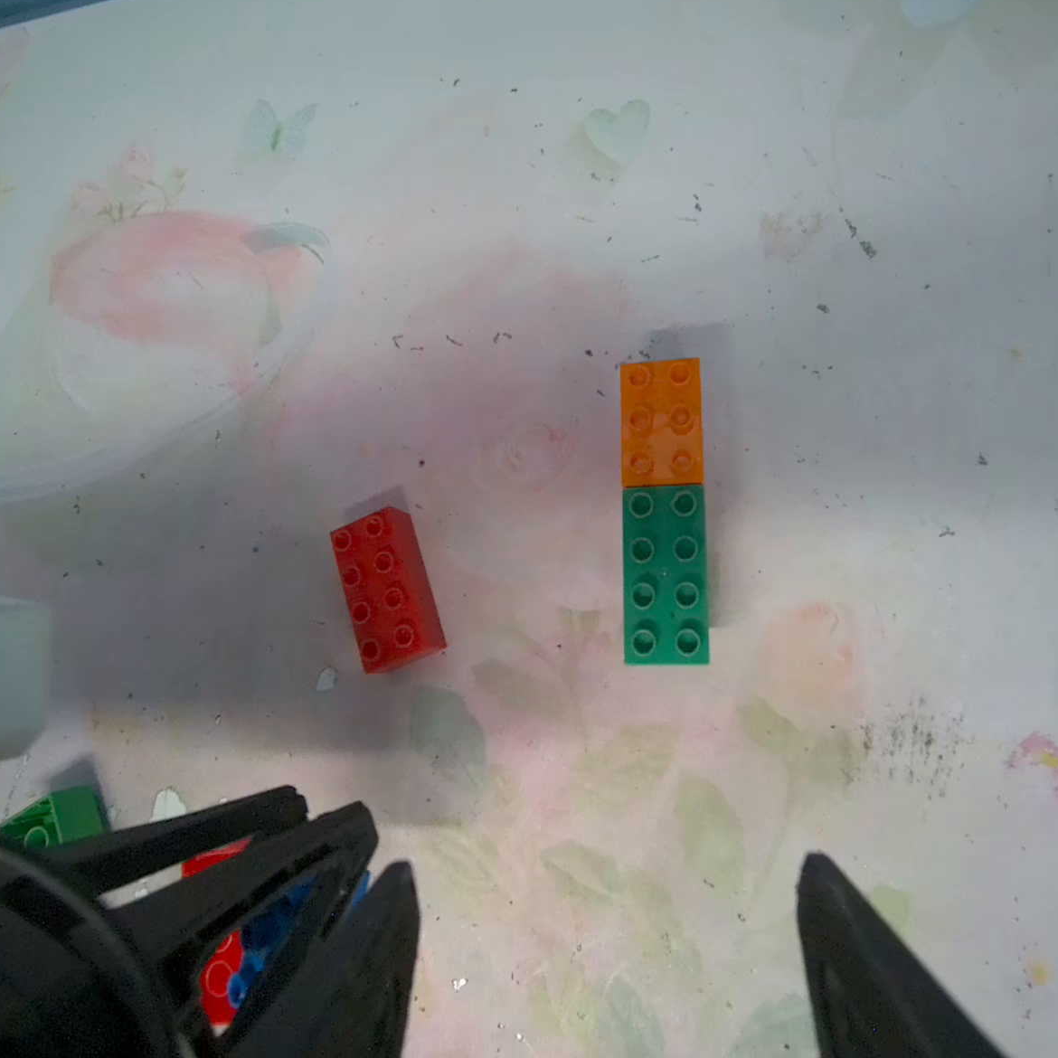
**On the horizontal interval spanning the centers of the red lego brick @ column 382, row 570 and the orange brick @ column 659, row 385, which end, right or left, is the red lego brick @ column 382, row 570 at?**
left

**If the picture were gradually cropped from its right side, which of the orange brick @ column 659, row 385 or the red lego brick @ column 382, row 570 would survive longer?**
the red lego brick

